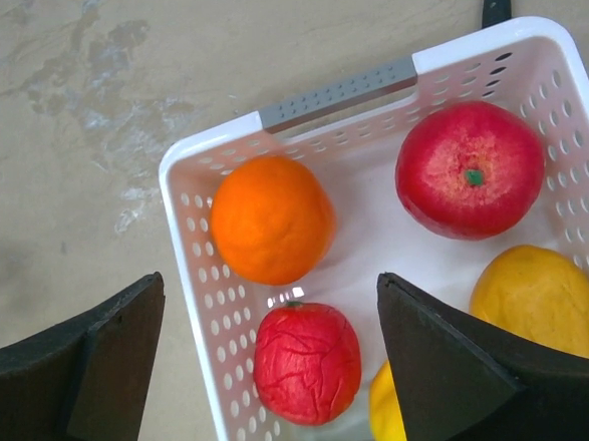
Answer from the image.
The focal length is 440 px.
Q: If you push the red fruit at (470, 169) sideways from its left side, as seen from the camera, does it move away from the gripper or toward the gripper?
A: away from the gripper
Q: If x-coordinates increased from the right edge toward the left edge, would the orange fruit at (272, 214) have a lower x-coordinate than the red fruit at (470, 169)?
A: no
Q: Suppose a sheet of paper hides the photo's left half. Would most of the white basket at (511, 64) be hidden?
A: no
